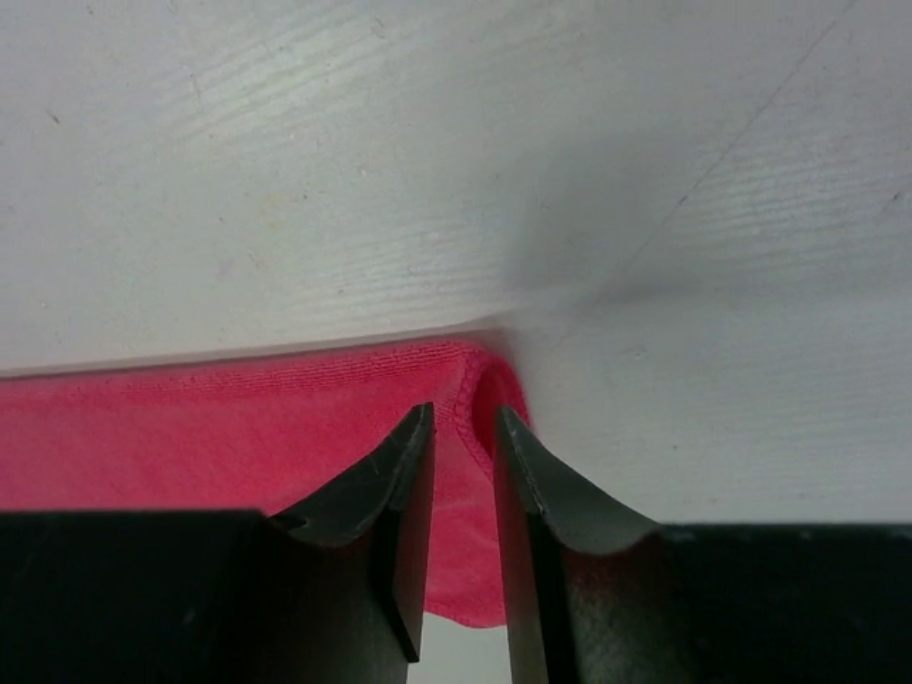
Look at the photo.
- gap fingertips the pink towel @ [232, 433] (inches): 5.5
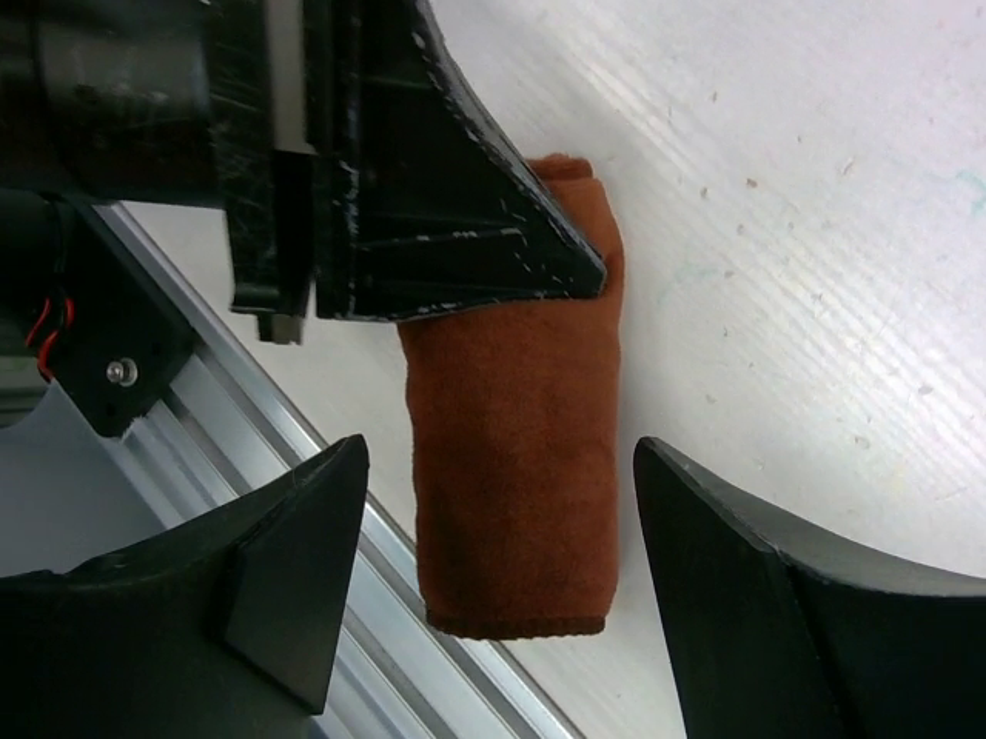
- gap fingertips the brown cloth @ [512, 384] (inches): 1.3
